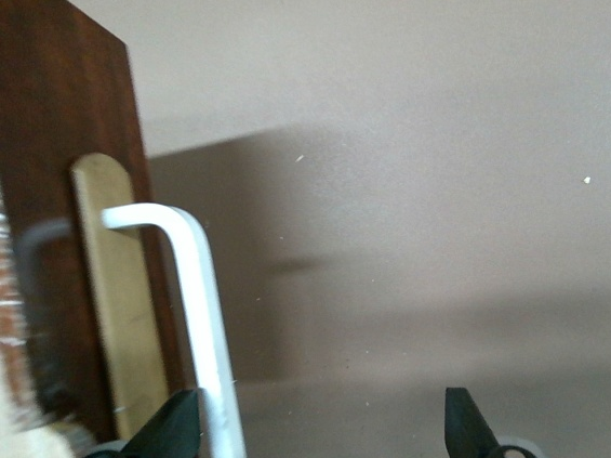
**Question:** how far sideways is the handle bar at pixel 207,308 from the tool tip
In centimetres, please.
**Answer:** 4.0 to the left

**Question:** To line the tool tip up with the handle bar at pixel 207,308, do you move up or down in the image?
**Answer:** up

